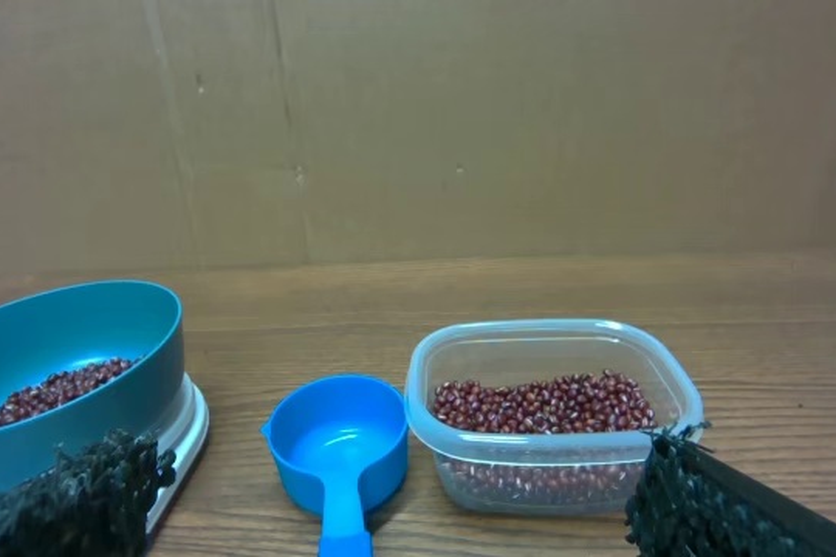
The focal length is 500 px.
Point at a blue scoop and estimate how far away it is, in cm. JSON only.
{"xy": [336, 426], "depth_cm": 35.1}
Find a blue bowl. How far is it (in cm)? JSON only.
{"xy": [82, 324], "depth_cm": 37.9}
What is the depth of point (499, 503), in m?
0.277
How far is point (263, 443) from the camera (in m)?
0.356
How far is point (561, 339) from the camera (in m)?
0.337
